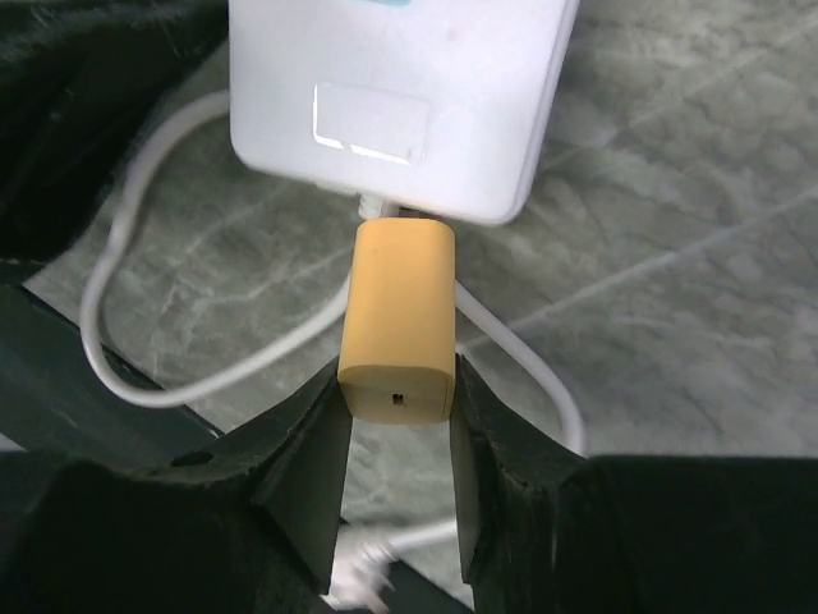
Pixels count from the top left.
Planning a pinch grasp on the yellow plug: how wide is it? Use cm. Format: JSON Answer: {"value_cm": 2.6}
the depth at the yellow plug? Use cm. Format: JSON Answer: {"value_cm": 11.5}
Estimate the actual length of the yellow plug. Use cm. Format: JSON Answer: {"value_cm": 5.5}
